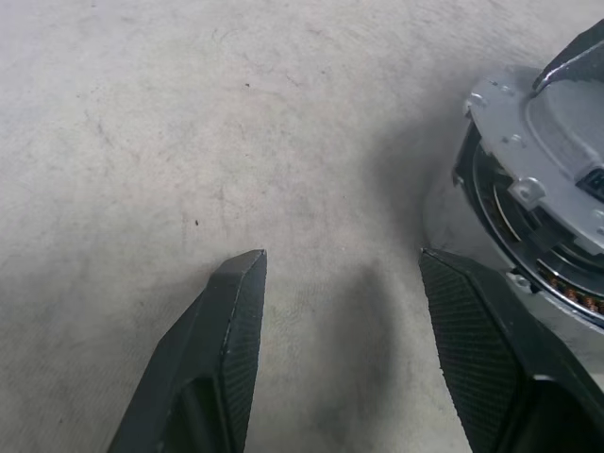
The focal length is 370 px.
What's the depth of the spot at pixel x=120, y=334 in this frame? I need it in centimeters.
roughly 7.2 centimeters

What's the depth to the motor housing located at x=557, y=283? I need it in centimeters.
roughly 8.3 centimeters

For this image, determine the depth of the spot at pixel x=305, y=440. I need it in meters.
roughly 0.072 meters

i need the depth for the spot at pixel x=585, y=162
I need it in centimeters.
roughly 7.3 centimeters

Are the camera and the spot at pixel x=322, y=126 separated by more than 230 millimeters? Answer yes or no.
no

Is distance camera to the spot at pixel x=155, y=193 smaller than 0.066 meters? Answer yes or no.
no

